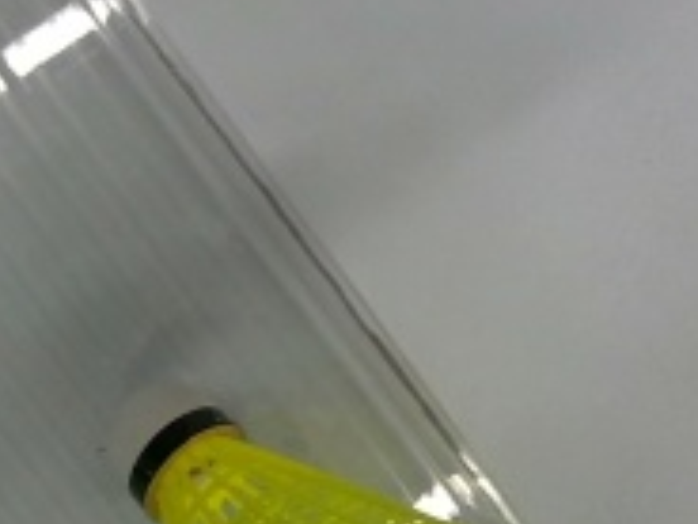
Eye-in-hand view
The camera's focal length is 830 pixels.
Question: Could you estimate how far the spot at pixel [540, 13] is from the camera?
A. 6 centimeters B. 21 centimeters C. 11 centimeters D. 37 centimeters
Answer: B

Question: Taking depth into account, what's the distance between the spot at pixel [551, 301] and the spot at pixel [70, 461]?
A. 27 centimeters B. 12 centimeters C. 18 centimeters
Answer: B

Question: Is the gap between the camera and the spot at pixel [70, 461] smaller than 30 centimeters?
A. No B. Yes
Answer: B

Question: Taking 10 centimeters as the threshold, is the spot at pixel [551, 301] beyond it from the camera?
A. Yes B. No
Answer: A

